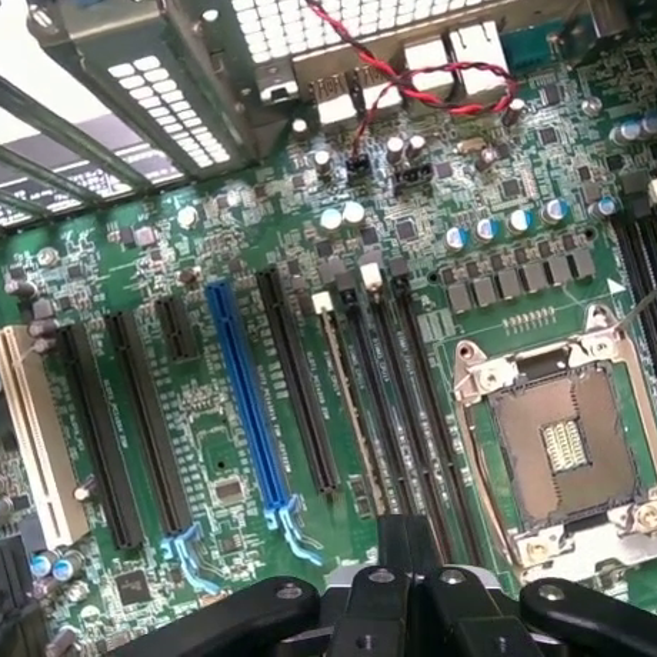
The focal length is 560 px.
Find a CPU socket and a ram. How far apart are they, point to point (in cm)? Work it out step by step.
CPU socket: pixel (567, 444), depth ≈ 22.8 cm
Ram: pixel (353, 414), depth ≈ 22.4 cm
Difference across the image ≈ 8.8 cm
Depth difference = 22.8 - 22.4 = 0.4 cm
Distance = √(difference across the image² + depth difference²) = √(8.8² + 0.4²) = 8.8 cm
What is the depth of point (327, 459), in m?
0.22
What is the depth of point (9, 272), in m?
0.23
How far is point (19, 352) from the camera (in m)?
0.21
